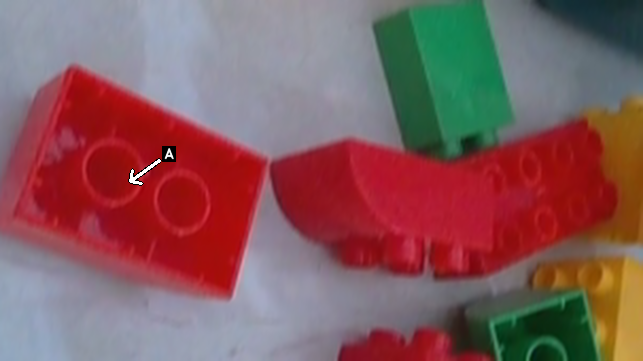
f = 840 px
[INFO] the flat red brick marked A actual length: 50 mm
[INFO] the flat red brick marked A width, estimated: 33 mm
